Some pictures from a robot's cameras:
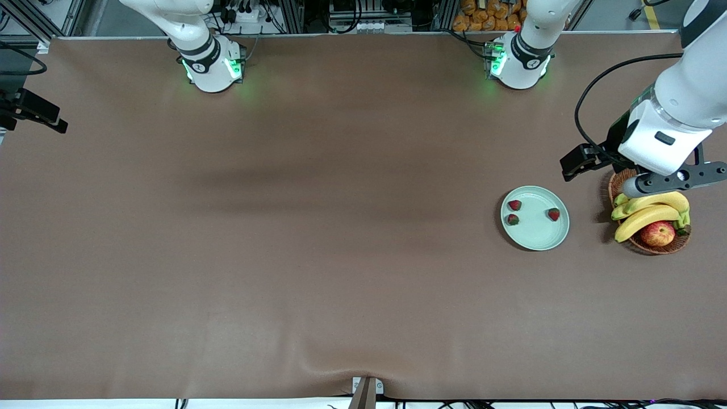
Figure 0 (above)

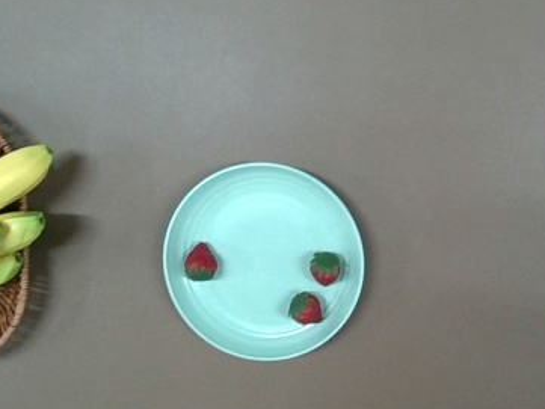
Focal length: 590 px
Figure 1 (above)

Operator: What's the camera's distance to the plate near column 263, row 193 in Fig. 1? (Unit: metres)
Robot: From where the picture was taken, the plate near column 263, row 193 in Fig. 1 is about 0.594 m away.
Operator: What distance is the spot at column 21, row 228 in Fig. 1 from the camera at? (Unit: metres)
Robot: Relative to the camera, the spot at column 21, row 228 in Fig. 1 sits at a depth of 0.575 m.
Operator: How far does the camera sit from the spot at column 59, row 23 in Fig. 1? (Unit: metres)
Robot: The spot at column 59, row 23 in Fig. 1 has a depth from the camera of 0.615 m.
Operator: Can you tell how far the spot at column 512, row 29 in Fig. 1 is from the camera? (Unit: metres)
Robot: The estimated depth of the spot at column 512, row 29 in Fig. 1 from the camera is 0.538 m.
